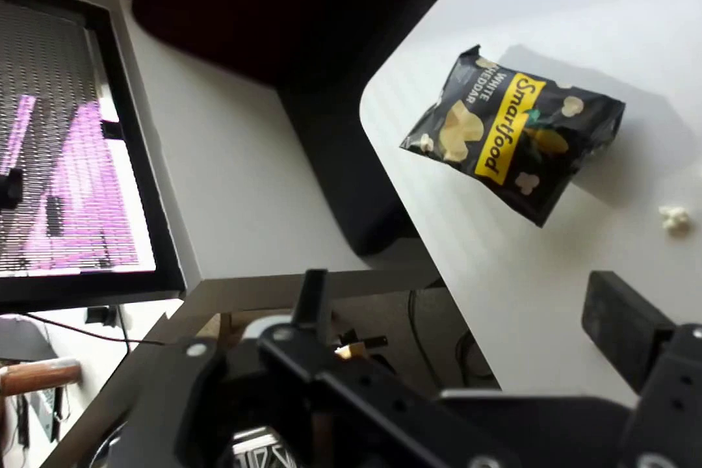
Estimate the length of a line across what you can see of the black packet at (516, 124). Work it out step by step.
True span ≈ 9.8 cm
Edge pixels: (483, 183), (543, 78)
Apparent span = sqrt((543 - 483)^2 + (183 - 78)^2) = 121 px
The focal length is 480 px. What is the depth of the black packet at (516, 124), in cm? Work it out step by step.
Distance = focal length * true span / apparent span = 480 * 9.8 / 121 = 38.9 cm
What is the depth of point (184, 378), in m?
0.097
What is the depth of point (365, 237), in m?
0.933
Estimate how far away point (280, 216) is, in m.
0.910
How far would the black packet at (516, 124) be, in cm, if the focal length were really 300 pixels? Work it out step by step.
Distance = focal length * true span / apparent span = 300 * 9.8 / 121 = 24.3 cm
